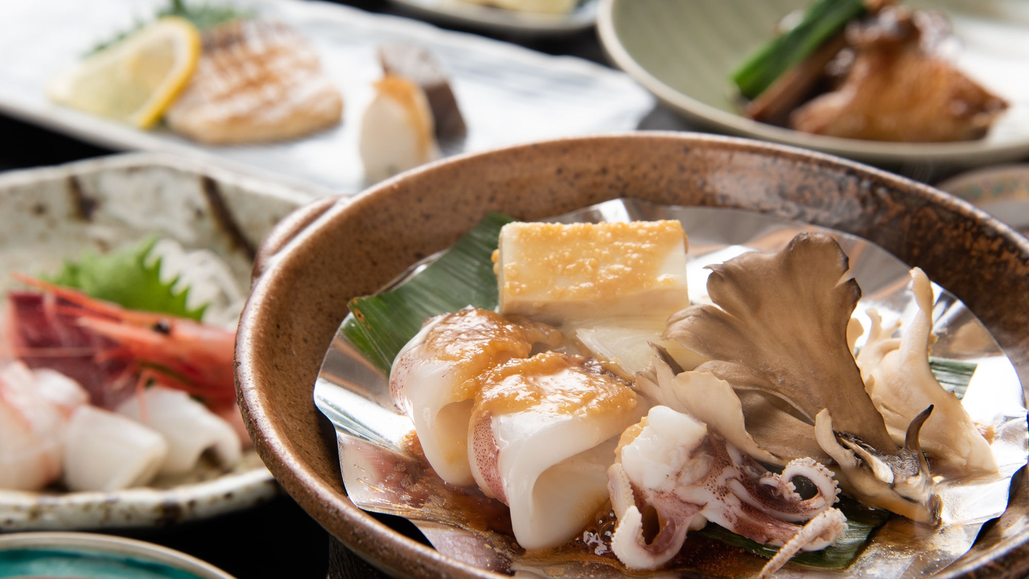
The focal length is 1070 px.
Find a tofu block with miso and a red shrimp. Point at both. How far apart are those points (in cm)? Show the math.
Tofu block with miso: pixel (590, 270), depth ≈ 24.0 cm
Red shrimp: pixel (131, 347), depth ≈ 37.5 cm
Offset across the image ≈ 15.3 cm
Depth offset = 37.5 - 24.0 = 13.5 cm
Straight-line distance = sqrt(offset across the image^2 + depth offset^2) = sqrt(15.3^2 + 13.5^2) = 20.4 cm
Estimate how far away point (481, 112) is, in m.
0.544
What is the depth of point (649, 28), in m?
0.520
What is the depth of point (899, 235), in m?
0.257
